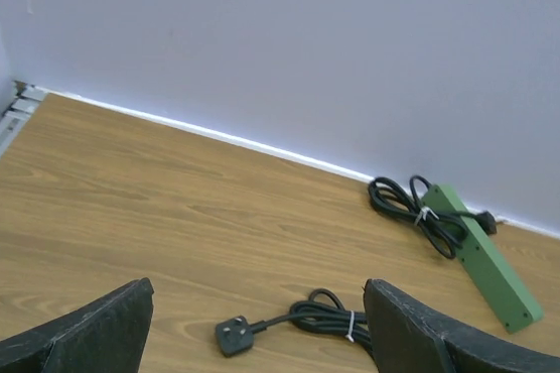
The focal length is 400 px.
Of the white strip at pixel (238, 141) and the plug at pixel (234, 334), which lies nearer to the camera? The plug.
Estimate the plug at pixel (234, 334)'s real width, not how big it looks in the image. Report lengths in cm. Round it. 4 cm.
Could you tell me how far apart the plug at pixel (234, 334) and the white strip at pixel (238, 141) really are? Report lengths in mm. 330 mm.
